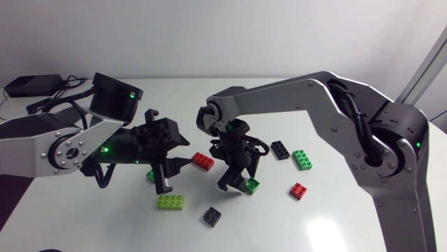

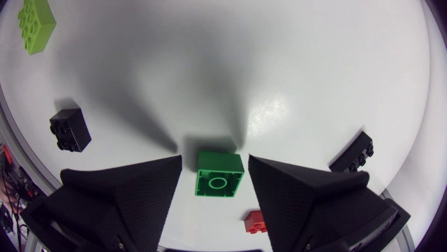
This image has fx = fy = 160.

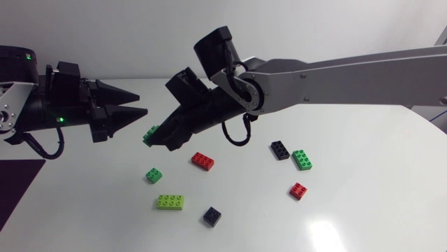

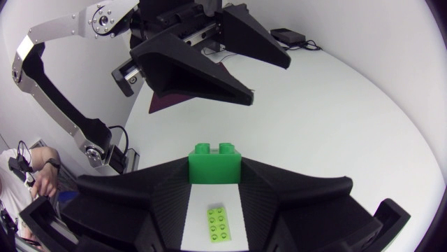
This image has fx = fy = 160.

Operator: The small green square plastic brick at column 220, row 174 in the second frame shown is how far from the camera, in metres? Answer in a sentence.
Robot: The camera is 0.108 meters from the small green square plastic brick at column 220, row 174 in the second frame shown.
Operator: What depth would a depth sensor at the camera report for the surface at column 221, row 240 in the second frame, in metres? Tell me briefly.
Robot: Estimated at 0.228 meters.
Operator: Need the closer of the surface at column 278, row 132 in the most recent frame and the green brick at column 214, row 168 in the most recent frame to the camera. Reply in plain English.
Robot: The green brick at column 214, row 168 in the most recent frame.
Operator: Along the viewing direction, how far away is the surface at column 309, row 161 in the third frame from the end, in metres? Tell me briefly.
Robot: Around 0.139 meters.
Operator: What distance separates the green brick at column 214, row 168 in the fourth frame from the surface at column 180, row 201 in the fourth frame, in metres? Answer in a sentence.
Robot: I'd say 0.029 meters.
